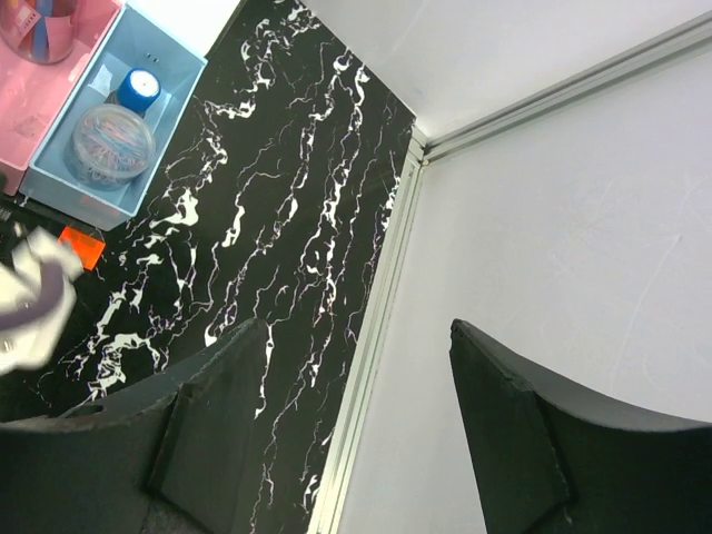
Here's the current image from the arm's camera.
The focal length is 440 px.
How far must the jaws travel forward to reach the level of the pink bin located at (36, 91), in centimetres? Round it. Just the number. 27
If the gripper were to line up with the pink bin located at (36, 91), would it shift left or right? left
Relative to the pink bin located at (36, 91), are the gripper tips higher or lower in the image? lower
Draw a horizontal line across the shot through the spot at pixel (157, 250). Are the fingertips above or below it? below
